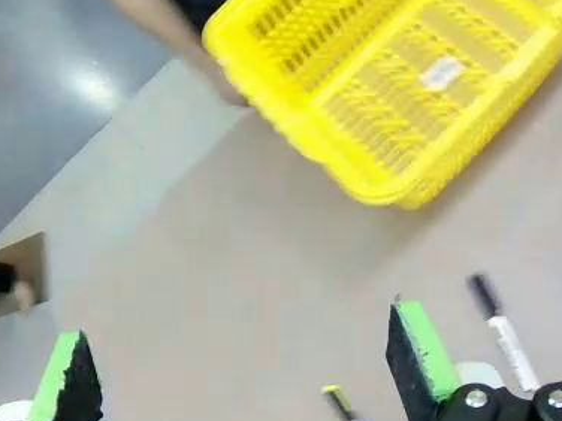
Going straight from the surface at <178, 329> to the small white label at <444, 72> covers 437 mm.
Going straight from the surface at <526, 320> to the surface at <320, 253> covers 237 mm.
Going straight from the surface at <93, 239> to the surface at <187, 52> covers 1179 mm.
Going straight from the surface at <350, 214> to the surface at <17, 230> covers 1795 mm.
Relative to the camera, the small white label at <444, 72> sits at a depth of 597 mm.
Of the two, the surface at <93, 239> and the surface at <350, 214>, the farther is the surface at <93, 239>.
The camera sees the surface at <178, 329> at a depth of 635 mm.
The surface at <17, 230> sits 1992 mm from the camera.
